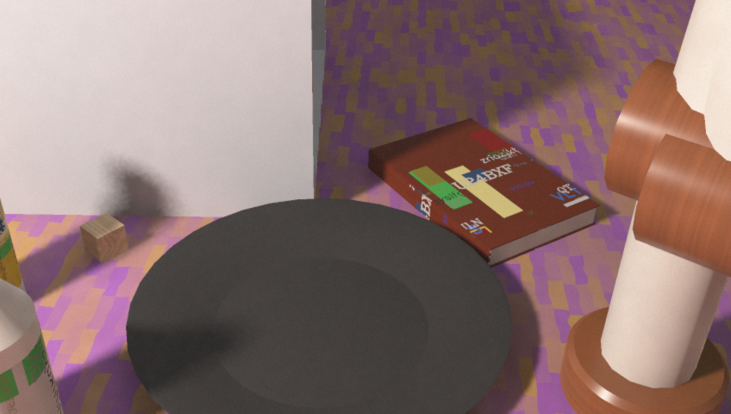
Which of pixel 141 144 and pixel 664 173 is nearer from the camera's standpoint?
pixel 664 173

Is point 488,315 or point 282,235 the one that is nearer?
point 488,315

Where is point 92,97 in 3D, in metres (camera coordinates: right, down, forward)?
(-0.208, -0.084, 0.633)

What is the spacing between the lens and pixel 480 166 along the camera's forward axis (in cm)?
73.8

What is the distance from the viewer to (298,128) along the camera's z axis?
25.63 inches

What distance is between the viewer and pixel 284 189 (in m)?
0.68

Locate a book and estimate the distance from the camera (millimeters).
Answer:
[483, 190], 706 millimeters

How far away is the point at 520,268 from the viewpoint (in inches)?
25.66

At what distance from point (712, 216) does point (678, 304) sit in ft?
0.27

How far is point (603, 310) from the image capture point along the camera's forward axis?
0.56 meters

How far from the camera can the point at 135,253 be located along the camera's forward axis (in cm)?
65.6

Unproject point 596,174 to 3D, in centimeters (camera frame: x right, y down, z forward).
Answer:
(21.3, -3.0, 76.8)

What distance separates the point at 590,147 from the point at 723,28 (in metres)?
0.42

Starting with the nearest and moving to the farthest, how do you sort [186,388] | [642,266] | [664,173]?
1. [664,173]
2. [642,266]
3. [186,388]

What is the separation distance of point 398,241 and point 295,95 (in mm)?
139

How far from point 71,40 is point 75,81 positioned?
34 mm

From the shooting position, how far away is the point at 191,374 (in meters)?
0.54

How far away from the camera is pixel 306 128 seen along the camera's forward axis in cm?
65.1
